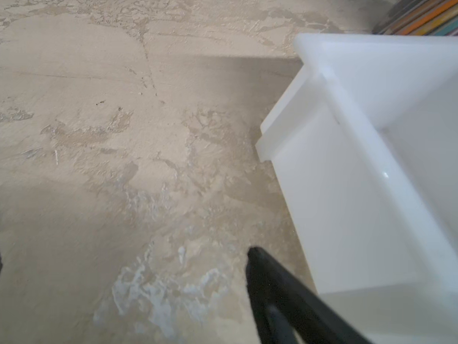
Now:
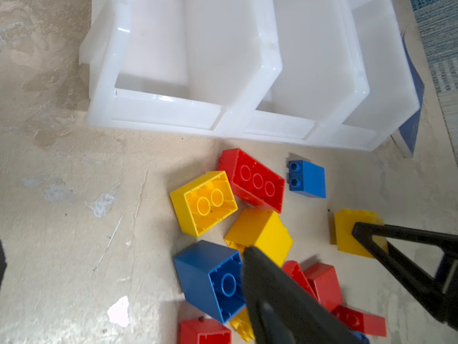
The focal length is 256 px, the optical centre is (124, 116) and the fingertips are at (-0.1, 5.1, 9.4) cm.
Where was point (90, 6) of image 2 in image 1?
[288, 216]
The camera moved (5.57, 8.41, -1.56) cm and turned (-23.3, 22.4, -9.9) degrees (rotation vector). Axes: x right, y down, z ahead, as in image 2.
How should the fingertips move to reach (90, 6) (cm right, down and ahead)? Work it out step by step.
Match in image 1: (288, 216)
Lens distortion: small, but non-square pixels can throw off triangulation
Depth by eye ≈ 22.2 cm
Right of the camera ≈ -2.9 cm
Down from the camera ≈ -8.9 cm
From the fingertips = (right, down, depth) − fingertips = (-2.9, -8.9, 22.2) − (-0.1, 5.1, 9.4) = (-2.8, -14.0, 12.8) cm
Between the fingers? no
